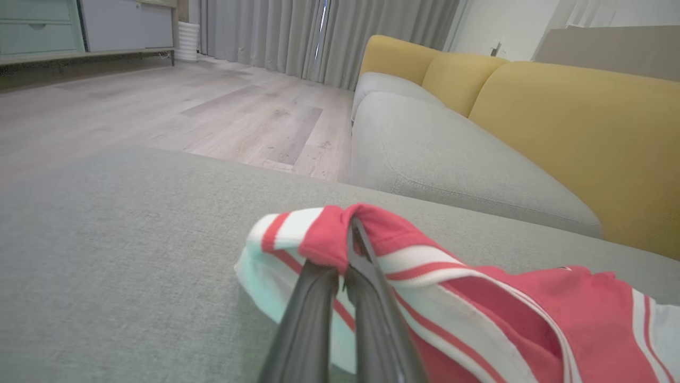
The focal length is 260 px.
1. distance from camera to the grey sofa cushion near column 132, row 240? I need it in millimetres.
195 mm
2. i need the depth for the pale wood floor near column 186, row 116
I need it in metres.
1.408 m
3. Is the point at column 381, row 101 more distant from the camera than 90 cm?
yes
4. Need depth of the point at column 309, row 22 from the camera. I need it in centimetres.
303.0 cm
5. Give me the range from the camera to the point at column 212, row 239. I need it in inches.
8.3 in
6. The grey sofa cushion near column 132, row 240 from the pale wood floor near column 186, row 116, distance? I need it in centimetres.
148.1 cm
